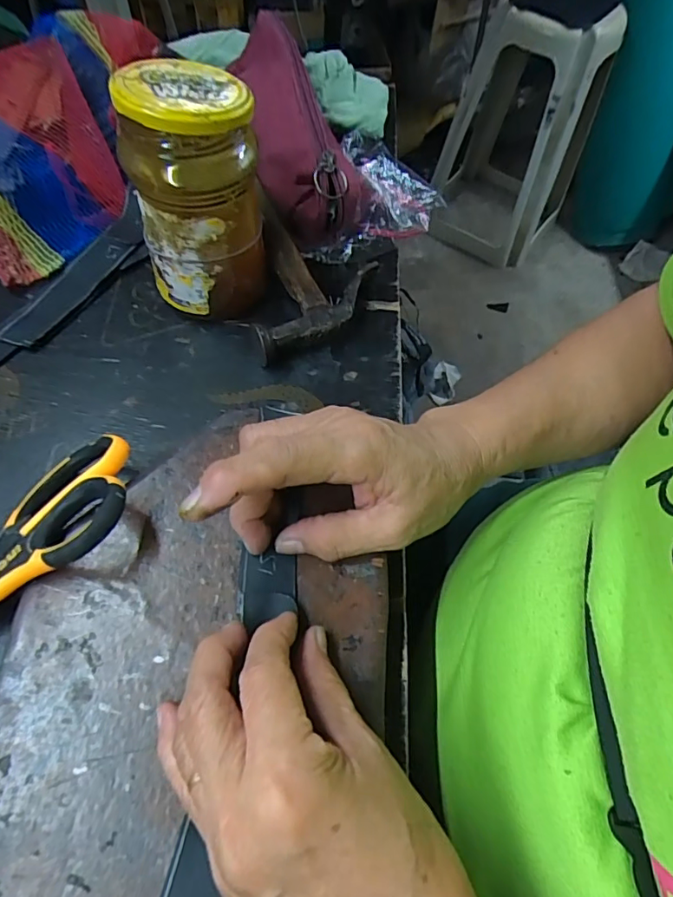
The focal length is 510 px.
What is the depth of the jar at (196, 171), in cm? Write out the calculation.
Edge pixels: (179, 59), (197, 316)
True size ~ 16.3 cm
Size in pixels = sqrt((197 - 179)**2 + (316 - 59)**2) = 258 px
Depth = focal length * true size / size in pixels = 510 * 16.3 / 258 = 32.2 cm
